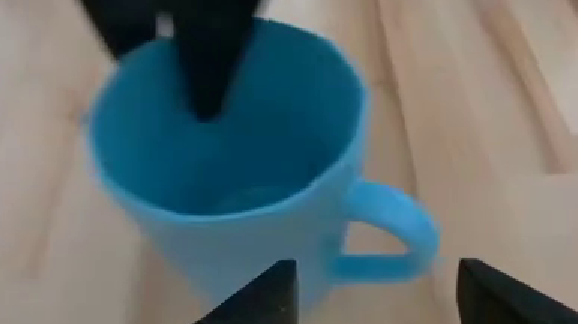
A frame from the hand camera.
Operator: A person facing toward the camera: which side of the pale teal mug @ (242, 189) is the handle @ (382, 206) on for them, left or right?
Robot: Left
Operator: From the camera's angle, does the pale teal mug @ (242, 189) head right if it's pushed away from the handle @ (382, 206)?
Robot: No
